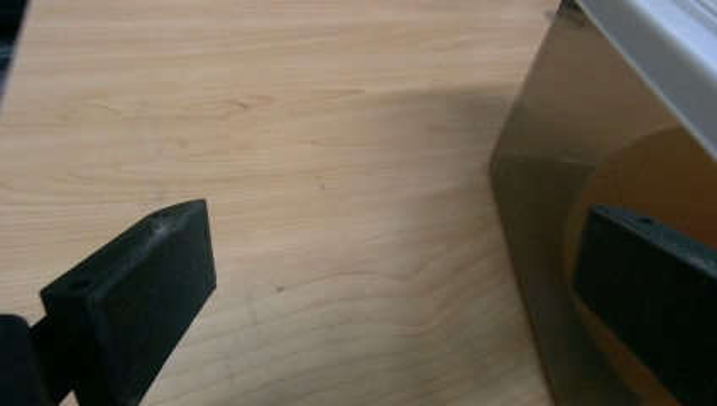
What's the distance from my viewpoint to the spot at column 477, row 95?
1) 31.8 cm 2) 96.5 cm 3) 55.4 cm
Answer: 1)
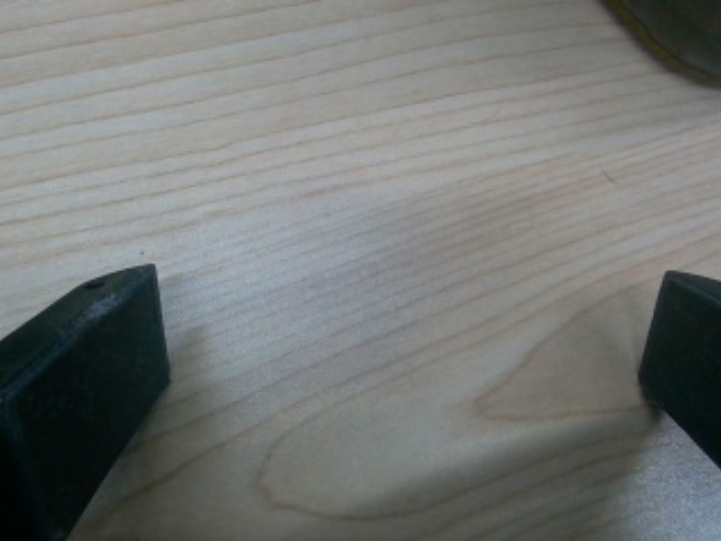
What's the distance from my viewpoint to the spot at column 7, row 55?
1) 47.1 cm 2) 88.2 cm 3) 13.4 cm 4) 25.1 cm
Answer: 3)
